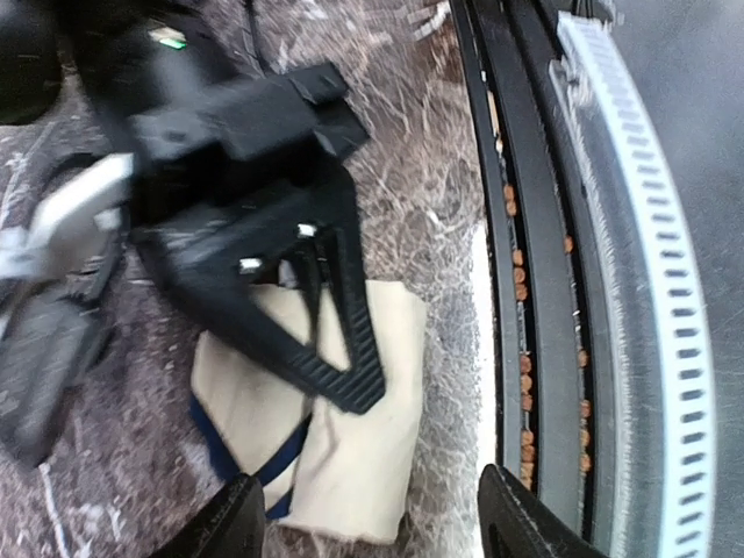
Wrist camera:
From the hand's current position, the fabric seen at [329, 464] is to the left.
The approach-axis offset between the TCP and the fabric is 3.2 cm.
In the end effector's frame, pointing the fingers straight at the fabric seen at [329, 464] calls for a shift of 1.4 cm to the left and 2.7 cm down.
